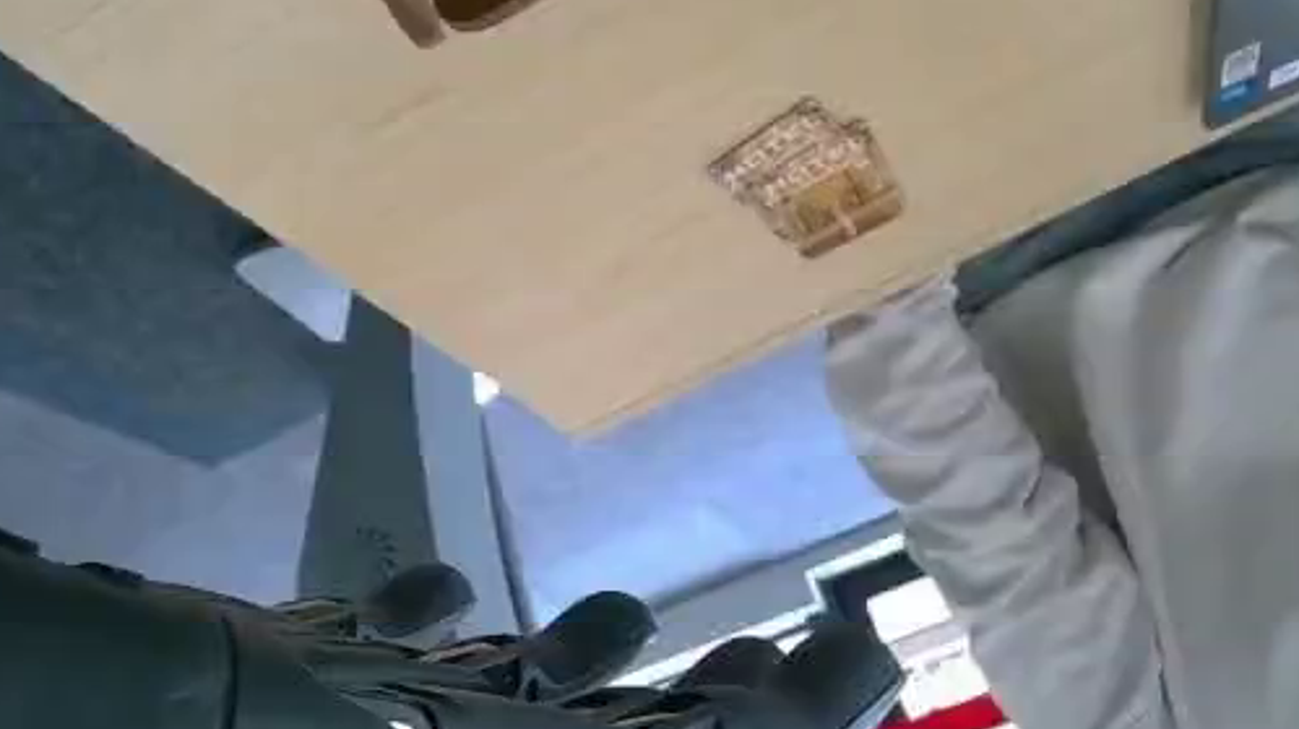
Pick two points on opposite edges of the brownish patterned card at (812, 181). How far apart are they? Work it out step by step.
Actual size ≈ 6.1 cm
Edge pixels: (762, 216), (874, 140)
Apparent size = √((874 - 762)² + (216 - 140)²) = 135 px
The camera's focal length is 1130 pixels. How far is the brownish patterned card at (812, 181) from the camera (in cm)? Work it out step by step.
Depth = focal length · actual size / apparent size = 1130 · 6.1 / 135 = 51.1 cm
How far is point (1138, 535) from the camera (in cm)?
84.2
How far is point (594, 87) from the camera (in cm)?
43.1
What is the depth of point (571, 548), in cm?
284.3
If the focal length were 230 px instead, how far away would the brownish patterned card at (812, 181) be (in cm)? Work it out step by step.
Depth = focal length · actual size / apparent size = 230 · 6.1 / 135 = 10.4 cm
